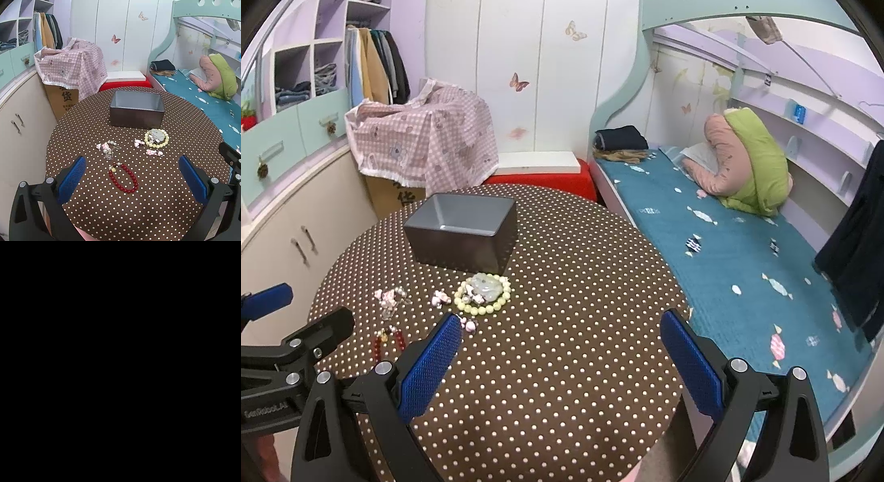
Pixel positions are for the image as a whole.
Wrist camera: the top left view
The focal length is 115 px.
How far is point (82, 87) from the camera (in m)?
0.844
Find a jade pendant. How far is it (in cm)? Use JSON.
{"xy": [157, 134], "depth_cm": 30.9}
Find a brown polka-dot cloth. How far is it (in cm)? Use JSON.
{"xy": [114, 204], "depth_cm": 18.3}
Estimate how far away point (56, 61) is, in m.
0.679
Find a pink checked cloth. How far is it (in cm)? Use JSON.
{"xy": [72, 68], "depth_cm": 74.5}
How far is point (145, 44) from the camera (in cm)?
138.7
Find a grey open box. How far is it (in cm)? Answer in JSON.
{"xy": [137, 111], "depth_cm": 29.5}
